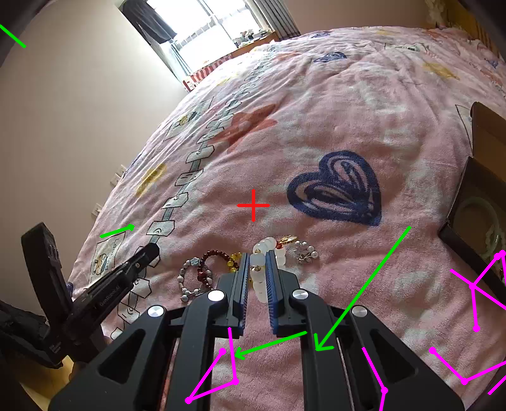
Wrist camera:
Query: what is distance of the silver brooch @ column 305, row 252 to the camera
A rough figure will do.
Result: about 208 mm
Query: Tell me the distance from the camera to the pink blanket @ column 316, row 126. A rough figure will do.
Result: about 293 mm
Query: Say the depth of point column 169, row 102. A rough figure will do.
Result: about 1624 mm
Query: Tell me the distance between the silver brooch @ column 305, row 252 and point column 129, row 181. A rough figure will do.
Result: about 627 mm
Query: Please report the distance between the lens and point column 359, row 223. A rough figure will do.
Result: about 195 mm
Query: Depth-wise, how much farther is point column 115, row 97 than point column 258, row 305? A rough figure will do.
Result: about 936 mm
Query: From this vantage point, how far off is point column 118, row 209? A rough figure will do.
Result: about 499 mm
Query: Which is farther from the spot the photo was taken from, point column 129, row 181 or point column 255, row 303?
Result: point column 129, row 181
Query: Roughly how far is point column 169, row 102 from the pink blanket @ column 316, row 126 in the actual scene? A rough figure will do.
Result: about 1898 mm
